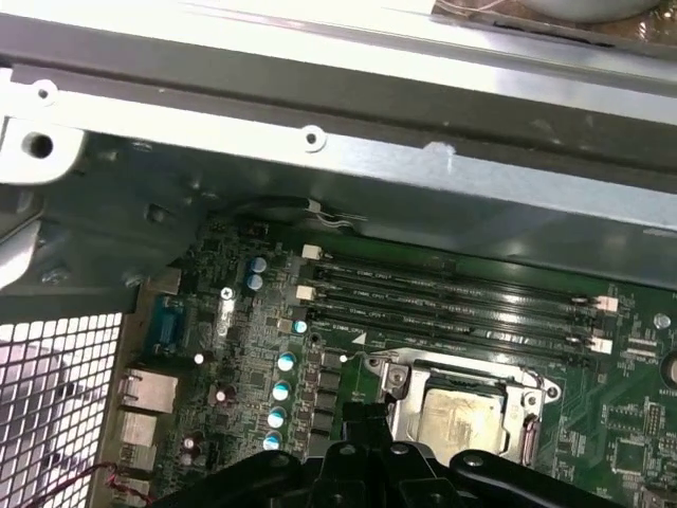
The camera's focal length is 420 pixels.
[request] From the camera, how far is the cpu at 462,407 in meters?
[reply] about 0.21 m
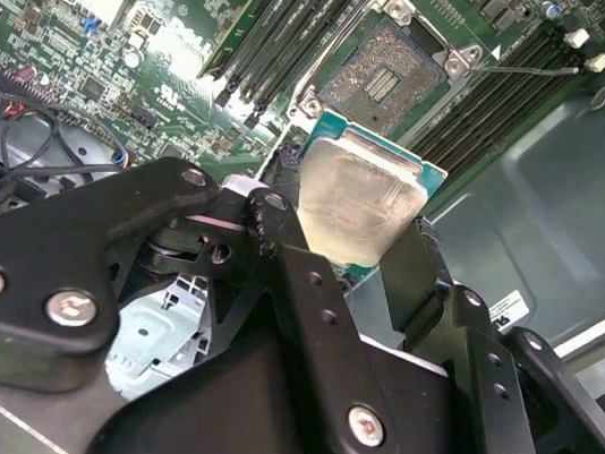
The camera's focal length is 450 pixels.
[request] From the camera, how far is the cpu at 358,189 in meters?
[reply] about 0.14 m
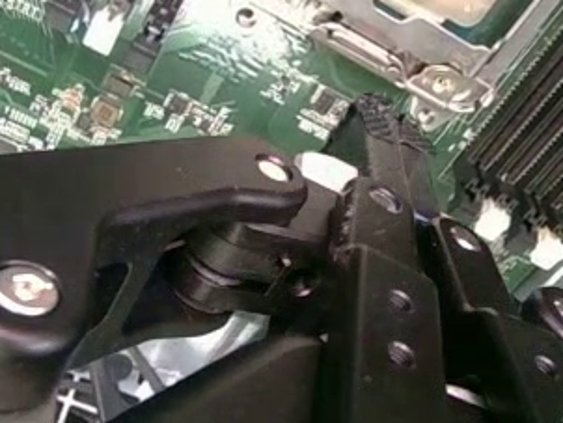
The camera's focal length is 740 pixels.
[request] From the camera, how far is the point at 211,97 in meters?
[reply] about 0.20 m
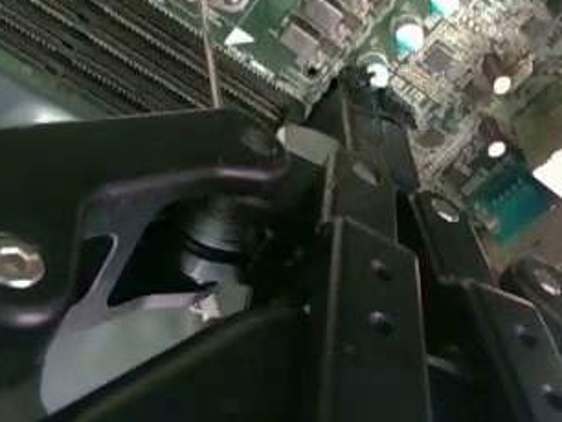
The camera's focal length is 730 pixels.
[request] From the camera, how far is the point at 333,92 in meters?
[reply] about 0.15 m
